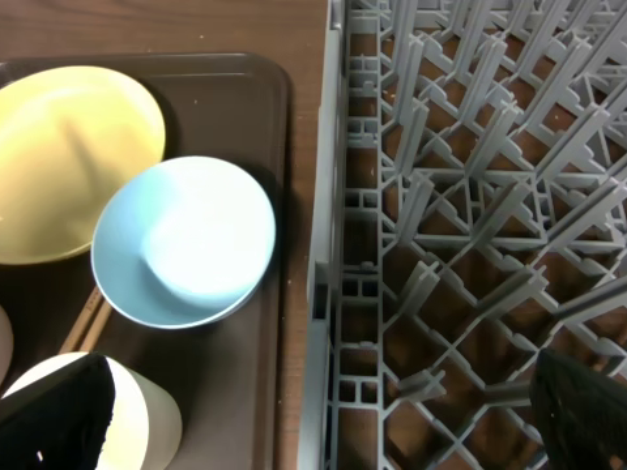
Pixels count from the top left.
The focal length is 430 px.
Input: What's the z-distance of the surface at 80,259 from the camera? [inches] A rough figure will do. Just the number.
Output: 12
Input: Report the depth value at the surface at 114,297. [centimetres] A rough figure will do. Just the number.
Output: 26
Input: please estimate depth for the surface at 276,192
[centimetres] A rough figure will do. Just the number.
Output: 33
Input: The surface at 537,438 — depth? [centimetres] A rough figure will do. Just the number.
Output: 25
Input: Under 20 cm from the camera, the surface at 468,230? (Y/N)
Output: N
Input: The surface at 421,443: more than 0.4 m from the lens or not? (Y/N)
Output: N
